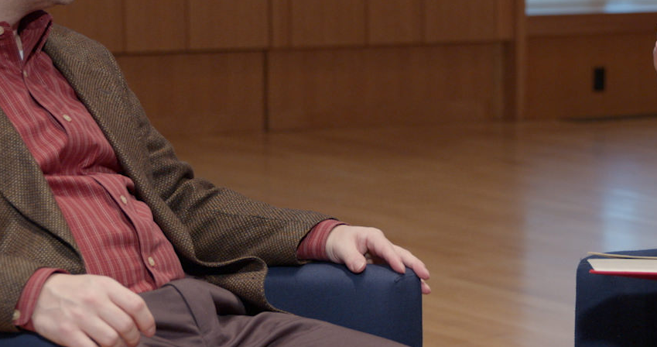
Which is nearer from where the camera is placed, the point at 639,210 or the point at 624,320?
the point at 624,320

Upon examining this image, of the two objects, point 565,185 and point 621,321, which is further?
point 565,185

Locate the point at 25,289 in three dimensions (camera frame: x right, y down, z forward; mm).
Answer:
(-341, 131, 1945)

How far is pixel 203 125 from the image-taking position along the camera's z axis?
28.3 feet

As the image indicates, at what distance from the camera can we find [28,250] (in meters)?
2.16

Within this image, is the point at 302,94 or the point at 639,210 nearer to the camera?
the point at 639,210

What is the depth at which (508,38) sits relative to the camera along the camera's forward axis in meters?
9.30

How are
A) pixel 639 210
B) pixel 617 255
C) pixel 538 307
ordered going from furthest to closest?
1. pixel 639 210
2. pixel 538 307
3. pixel 617 255

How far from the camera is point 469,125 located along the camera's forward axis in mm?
9118

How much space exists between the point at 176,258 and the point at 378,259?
0.29 m

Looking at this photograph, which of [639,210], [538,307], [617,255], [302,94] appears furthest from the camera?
[302,94]

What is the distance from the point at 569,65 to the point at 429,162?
7.05 ft

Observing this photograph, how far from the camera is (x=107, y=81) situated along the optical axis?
97.1 inches

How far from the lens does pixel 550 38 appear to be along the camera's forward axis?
9382mm

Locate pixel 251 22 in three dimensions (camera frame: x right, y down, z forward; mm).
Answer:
(-386, -768, 8628)

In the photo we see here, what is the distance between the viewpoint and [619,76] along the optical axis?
959 cm

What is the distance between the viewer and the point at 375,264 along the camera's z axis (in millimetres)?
2427

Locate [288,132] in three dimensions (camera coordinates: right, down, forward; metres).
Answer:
(-0.21, -0.21, 8.76)

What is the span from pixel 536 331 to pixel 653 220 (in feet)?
5.49

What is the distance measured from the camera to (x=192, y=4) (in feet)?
27.7

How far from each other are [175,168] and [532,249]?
311cm

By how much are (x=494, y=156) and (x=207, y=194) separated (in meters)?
5.34

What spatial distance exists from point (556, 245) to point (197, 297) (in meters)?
3.42
